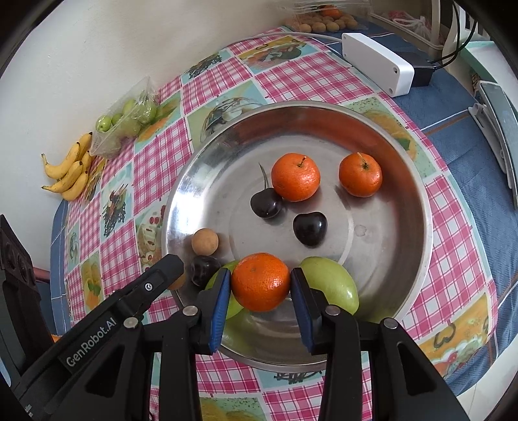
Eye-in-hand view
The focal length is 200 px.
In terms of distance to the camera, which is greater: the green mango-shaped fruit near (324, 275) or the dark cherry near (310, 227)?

the dark cherry

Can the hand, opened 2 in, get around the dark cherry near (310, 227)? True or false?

true

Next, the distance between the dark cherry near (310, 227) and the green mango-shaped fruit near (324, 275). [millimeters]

40 mm

